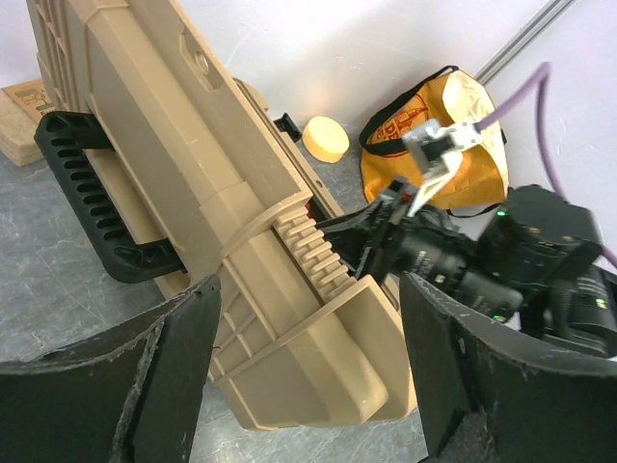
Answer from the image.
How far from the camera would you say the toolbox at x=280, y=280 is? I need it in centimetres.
About 19.3 cm
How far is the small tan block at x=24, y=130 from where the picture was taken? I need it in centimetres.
About 52.0 cm
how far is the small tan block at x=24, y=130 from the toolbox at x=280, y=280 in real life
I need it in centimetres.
About 53.2 cm
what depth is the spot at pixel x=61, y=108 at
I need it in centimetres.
About 37.1 cm
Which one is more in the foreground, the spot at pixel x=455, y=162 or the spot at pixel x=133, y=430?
The spot at pixel x=133, y=430
